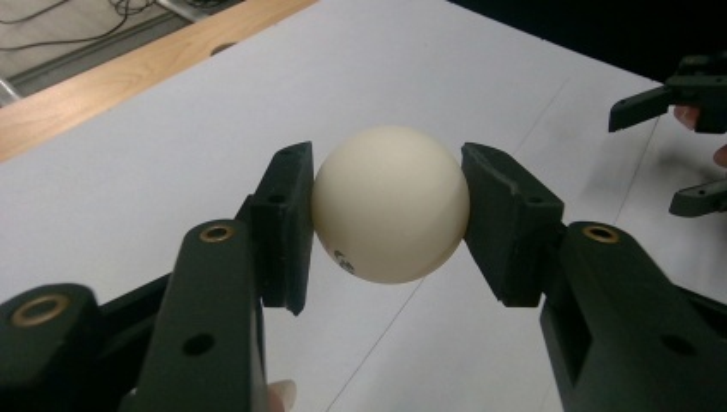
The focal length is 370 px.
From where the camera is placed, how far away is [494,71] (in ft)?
1.316

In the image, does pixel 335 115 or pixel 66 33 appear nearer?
pixel 335 115

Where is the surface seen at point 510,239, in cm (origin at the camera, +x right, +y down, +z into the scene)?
(3.4, 0.8, 8.5)

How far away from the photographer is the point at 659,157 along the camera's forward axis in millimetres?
335

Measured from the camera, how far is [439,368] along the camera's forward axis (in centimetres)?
21.3

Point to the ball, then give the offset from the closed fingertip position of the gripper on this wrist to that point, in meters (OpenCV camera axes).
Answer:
(391, 203), offset (0.003, 0.004, -0.011)

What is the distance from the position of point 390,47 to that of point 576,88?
20.4cm

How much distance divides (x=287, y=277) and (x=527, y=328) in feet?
0.647

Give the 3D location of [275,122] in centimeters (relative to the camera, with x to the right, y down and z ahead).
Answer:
(-7.7, -7.3, 32.6)

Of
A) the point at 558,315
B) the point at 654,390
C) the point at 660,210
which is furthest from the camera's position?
the point at 660,210

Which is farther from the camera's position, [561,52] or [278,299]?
[561,52]

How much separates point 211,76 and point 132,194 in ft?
0.489

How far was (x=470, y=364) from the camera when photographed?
0.215m

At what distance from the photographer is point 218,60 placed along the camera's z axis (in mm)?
375

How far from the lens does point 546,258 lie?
83 mm

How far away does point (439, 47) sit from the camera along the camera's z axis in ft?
1.385

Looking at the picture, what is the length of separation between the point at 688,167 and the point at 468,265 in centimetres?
24.2

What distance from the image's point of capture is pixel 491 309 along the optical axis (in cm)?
23.7
